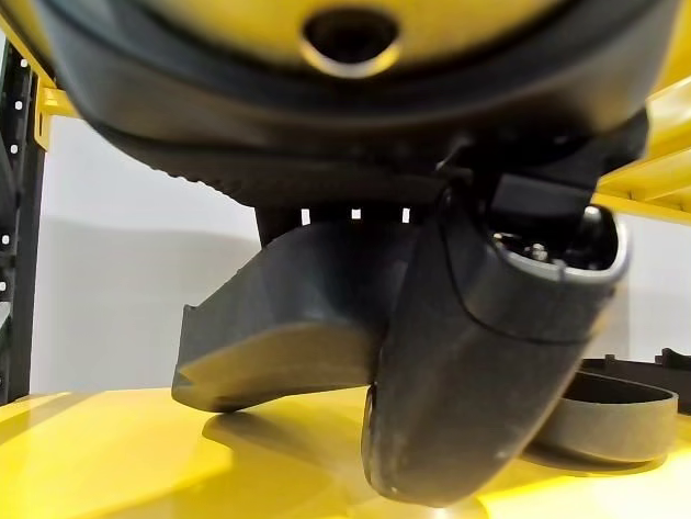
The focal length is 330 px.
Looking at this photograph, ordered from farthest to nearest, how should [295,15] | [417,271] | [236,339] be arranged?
[236,339] → [417,271] → [295,15]

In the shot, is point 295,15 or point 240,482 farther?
point 240,482

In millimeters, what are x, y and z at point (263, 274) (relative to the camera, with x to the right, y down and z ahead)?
(-23, 4, 95)

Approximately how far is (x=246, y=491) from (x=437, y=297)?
3.78 inches

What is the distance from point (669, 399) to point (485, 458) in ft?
0.40

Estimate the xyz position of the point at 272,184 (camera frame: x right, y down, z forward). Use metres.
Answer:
(-0.015, -0.015, 0.071)

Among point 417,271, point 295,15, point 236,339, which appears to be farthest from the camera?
point 236,339

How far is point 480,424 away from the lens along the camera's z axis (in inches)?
2.54

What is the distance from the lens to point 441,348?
0.06 metres

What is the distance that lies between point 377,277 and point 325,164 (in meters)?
0.03

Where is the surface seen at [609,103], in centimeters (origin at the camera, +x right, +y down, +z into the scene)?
(4.0, -2.4, 4.9)

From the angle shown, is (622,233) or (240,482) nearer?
(622,233)

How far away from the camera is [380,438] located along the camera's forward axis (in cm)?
7.9

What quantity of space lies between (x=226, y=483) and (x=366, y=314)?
3.37 inches

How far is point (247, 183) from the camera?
71mm

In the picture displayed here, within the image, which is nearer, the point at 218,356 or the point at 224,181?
the point at 224,181

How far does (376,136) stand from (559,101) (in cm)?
2.7

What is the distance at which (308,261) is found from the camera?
0.09m

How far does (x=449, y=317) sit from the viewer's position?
0.06 metres

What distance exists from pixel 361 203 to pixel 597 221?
4.7cm

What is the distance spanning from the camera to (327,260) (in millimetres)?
84

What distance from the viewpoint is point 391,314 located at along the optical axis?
7.4 centimetres

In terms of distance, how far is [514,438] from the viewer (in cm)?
6.6
